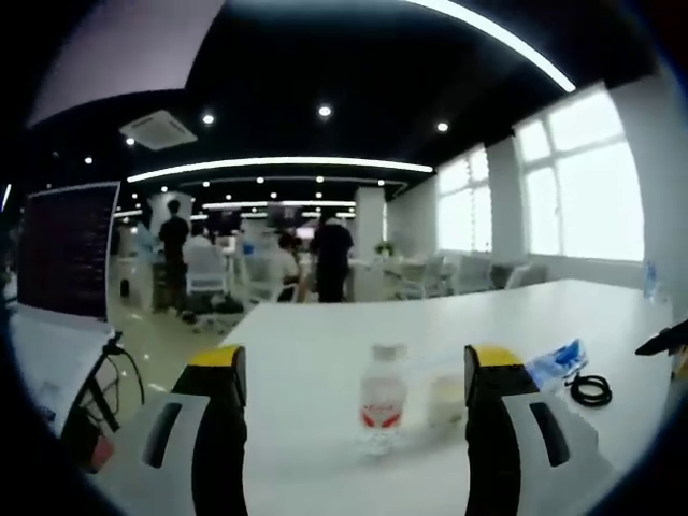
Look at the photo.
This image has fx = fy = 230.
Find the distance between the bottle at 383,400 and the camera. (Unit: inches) The range from the camera to the bottle at 383,400 is 8.2 in.
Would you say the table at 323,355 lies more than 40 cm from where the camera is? Yes.
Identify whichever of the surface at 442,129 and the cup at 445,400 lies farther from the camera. Between the surface at 442,129 and the cup at 445,400, the greater distance from the camera belongs to the surface at 442,129.
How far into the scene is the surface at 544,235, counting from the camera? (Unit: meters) The z-distance from the camera to the surface at 544,235 is 1.997 m.
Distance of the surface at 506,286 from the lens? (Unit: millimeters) The surface at 506,286 is at a depth of 1240 mm.
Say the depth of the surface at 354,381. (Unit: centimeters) From the viewpoint of this photo, the surface at 354,381 is 41.2 cm away.
